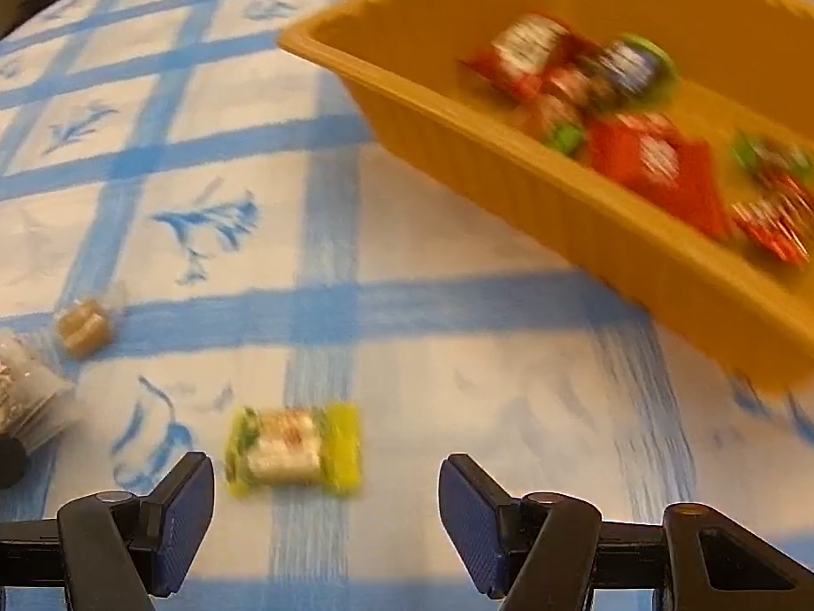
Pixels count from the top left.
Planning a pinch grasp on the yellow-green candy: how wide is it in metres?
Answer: Approximately 0.026 meters
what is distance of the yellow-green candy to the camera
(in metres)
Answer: Approximately 0.206 meters
